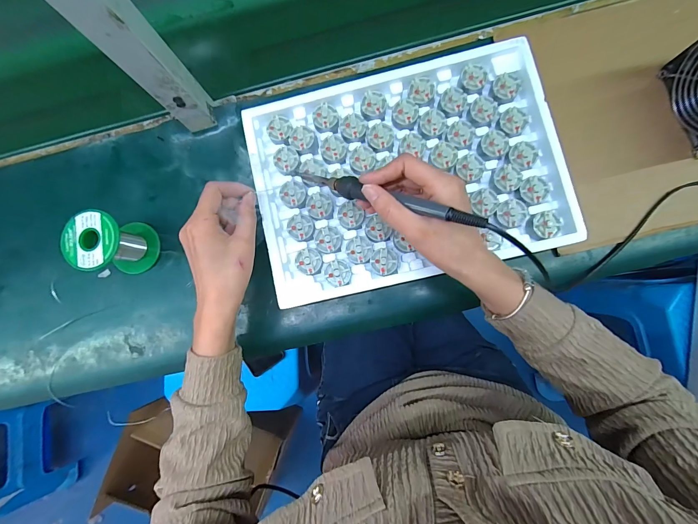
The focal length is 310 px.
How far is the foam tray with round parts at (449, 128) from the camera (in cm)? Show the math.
Opposite edges: (259, 208), (559, 139)
Physical size ≈ 37.6 cm
Size in the image = √((559 - 259)² + (208 - 139)²) = 308 px
Distance = focal length × physical size / size in the image = 310 × 37.6 / 308 = 37.8 cm
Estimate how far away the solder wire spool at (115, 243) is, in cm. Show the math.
Opposite edges: (60, 238), (160, 245)
Physical size ≈ 12.6 cm
Size in the image = √((160 - 60)² + (245 - 238)²) = 100 px
Distance = focal length × physical size / size in the image = 310 × 12.6 / 100 = 39.1 cm
